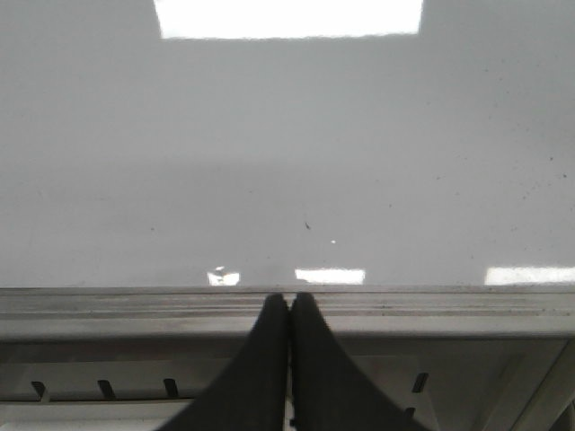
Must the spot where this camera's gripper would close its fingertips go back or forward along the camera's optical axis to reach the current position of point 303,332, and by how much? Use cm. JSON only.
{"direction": "back", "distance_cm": 2.7}

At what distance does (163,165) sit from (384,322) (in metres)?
0.111

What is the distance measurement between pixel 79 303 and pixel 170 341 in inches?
1.51

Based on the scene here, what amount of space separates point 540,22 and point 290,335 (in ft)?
0.600

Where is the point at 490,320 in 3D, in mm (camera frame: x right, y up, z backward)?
(79, -45, -176)

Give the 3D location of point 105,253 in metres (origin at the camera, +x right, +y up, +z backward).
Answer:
(-0.075, -0.019, -0.180)

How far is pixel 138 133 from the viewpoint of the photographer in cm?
18.5

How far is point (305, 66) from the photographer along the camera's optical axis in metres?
0.191

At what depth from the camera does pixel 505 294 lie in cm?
18.0

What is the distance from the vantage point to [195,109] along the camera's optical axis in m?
0.187

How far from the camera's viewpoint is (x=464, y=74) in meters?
0.194

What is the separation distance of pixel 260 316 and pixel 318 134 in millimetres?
108

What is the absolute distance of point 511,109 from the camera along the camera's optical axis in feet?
0.633

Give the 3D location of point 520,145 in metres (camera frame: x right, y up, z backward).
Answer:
(0.099, 0.026, -0.191)

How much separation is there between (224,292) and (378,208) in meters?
0.073

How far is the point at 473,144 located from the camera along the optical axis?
0.190 m

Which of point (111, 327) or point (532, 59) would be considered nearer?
point (111, 327)

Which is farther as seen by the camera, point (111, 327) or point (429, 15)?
point (429, 15)

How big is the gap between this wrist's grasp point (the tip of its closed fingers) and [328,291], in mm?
63

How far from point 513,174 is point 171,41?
0.156 meters

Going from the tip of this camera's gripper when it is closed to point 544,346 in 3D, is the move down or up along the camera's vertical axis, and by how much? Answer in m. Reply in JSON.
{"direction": "down", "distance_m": 0.025}

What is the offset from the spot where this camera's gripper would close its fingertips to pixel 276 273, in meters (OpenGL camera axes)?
(-0.007, 0.004, -0.065)

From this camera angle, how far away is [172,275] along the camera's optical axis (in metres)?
0.180

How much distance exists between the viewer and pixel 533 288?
7.11 inches
